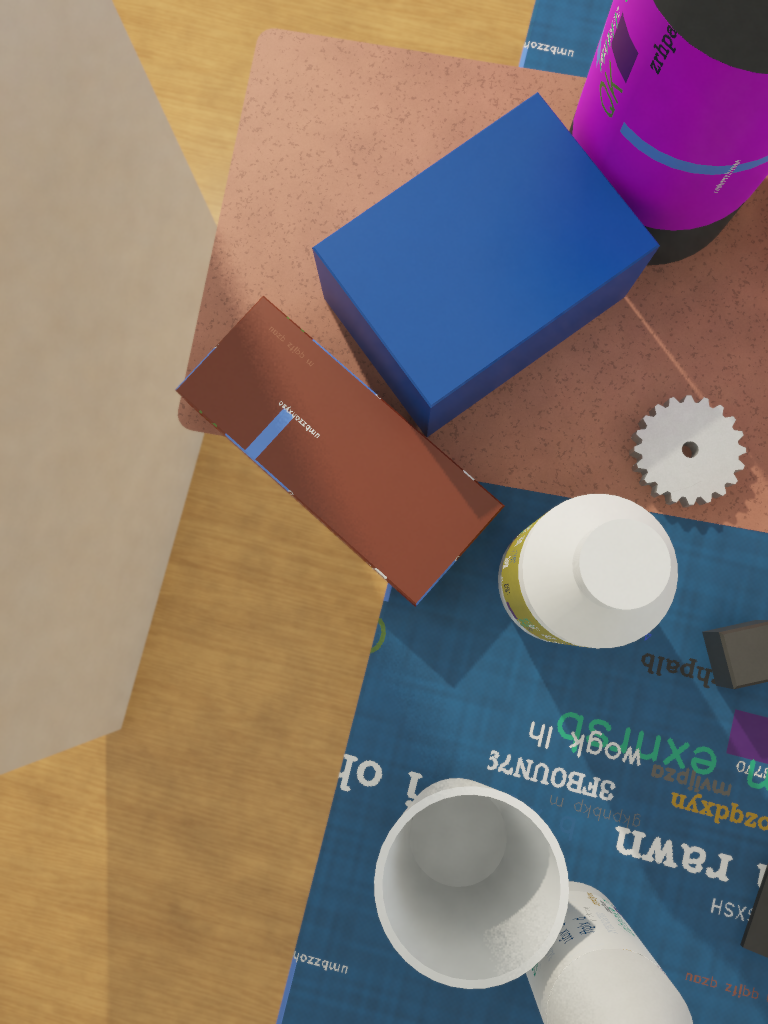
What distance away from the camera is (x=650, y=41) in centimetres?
30.5

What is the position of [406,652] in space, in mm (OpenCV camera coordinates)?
(10, 65, 423)

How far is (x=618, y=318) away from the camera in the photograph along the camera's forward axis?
17.30 inches

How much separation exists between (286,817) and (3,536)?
1.929 feet

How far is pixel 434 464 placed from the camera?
0.404 metres

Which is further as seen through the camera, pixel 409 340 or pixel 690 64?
pixel 409 340

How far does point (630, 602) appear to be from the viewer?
30.0 cm

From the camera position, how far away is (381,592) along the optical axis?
3.796 feet

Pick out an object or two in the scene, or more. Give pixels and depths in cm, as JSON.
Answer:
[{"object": "bottle", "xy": [590, 573], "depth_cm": 30.1}, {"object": "box", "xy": [340, 450], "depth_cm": 40.5}]

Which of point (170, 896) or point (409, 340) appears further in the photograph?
point (170, 896)

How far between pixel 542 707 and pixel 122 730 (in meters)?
0.847

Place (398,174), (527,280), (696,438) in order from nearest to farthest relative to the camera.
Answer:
1. (527,280)
2. (696,438)
3. (398,174)

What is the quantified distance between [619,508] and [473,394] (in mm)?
104

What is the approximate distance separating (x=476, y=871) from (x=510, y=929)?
0.174 ft

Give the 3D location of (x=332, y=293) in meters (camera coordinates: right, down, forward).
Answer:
(-0.023, -0.098, 0.410)

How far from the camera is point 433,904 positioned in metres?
0.381

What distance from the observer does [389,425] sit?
1.333 feet

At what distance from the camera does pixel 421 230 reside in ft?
1.252
